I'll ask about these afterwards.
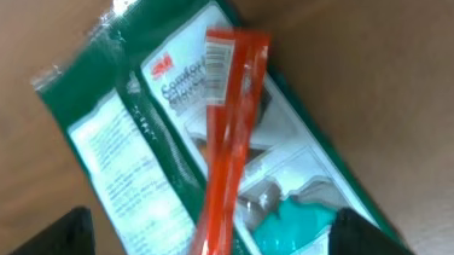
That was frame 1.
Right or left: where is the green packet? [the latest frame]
Left.

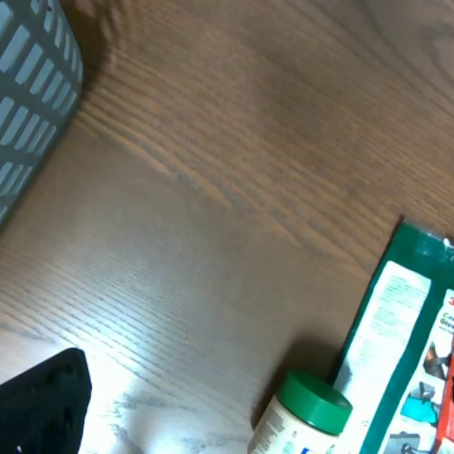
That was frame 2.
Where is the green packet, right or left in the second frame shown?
Right.

